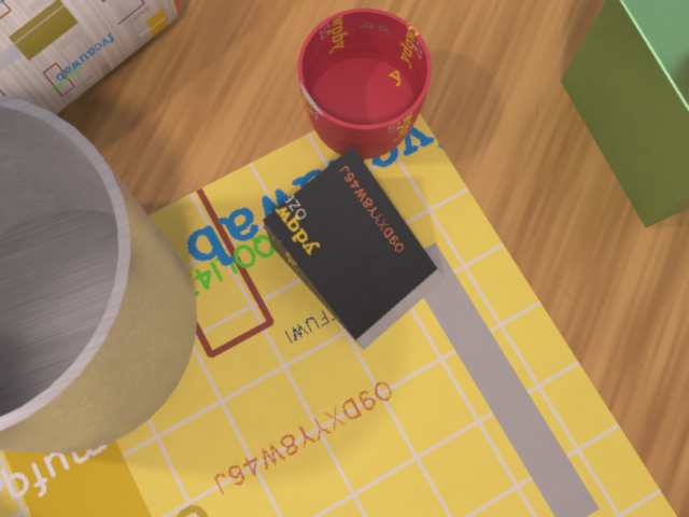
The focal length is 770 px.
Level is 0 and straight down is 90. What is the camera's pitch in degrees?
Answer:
75°
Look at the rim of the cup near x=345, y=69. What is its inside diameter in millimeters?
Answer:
44 mm
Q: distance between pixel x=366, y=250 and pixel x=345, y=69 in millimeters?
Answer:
76 mm
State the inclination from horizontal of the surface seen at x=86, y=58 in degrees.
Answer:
76°
